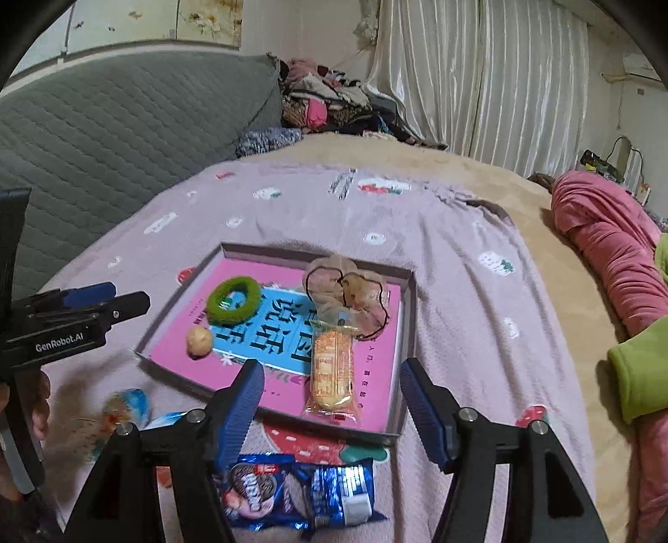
From this vantage point, how far off is pixel (182, 334) (centimetres)?
Roughly 28.9 centimetres from the viewpoint.
how much deeper in the frame is pixel (491, 197) than pixel (179, 203)
Measure in centimetres.
About 16.6 centimetres further away.
depth from camera for pixel (533, 299)
Measure in centimetres.
Depth: 34.2 centimetres.
How far apart, point to point, are pixel (286, 238) and pixel (379, 300) (centimetres)?
Just about 20.9 centimetres.
Pixel (286, 238) is further than pixel (379, 300) by how much (centimetres)?
Just about 13.5 centimetres.
From this vantage point, how far off is pixel (283, 233) (centimetres)?
45.4 centimetres, roughly.
How far apart are pixel (283, 233) and pixel (491, 197) in real space, point to point (centimetres)?
I'd say 70.7 centimetres.
